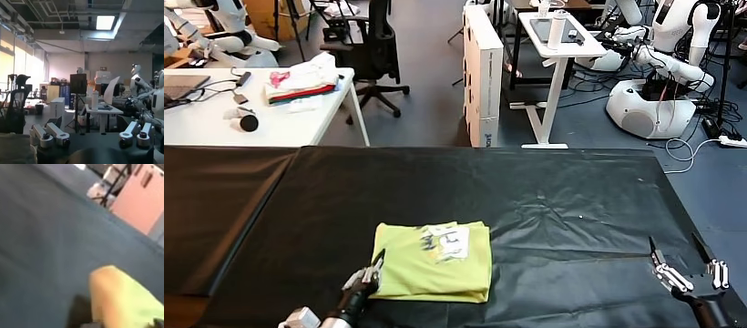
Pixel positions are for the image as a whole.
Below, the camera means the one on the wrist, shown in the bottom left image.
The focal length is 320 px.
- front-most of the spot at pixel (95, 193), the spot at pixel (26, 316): the spot at pixel (26, 316)
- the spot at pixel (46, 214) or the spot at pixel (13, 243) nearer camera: the spot at pixel (13, 243)
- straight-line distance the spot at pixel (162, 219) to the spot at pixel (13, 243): 40.2 inches
